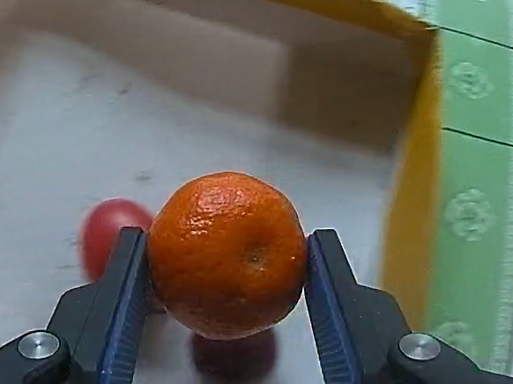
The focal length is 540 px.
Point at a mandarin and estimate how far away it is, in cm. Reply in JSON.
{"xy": [226, 265], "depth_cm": 10.3}
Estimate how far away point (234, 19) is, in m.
0.238
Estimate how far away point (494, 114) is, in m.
0.238
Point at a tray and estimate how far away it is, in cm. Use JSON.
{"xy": [418, 177], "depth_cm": 18.3}
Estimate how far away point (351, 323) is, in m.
0.087
